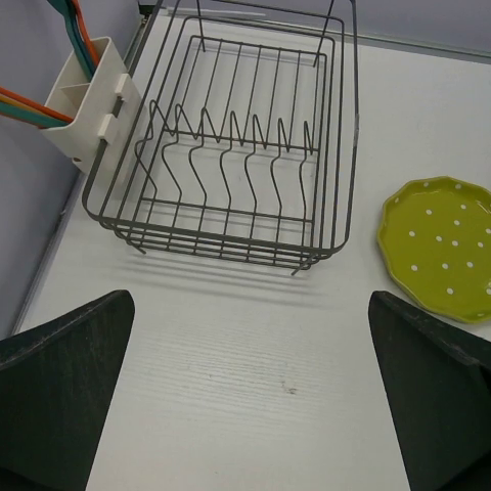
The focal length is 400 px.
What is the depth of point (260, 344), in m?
0.428
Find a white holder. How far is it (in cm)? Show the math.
Position in the image: (78, 97)
Opposite edges: (71, 158), (114, 46)
Apparent size = sqrt((114 - 71)**2 + (158 - 46)**2) = 120 px
Actual size ~ 12.8 cm
Distance from the camera = focal length * actual size / apparent size = 400 * 12.8 / 120 = 42.7 cm
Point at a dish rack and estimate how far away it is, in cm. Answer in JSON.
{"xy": [234, 171], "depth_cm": 51.9}
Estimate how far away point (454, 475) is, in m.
0.085
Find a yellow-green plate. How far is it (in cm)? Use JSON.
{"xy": [457, 250], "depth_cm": 48.3}
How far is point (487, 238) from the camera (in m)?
0.492
